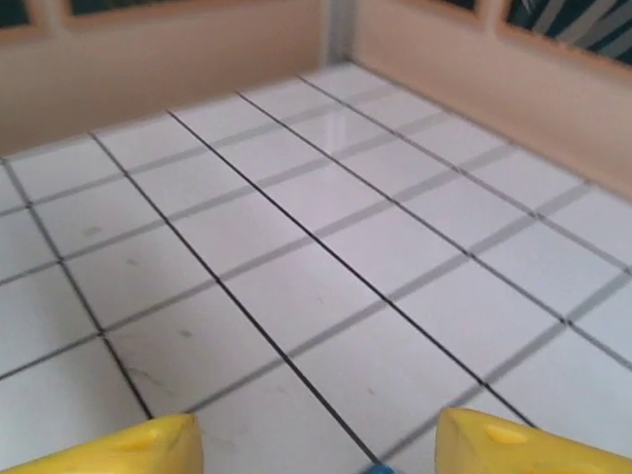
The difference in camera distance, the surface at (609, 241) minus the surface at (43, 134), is -15.5 centimeters.
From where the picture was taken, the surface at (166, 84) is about 74.2 centimeters away.
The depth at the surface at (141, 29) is 68.8 centimeters.
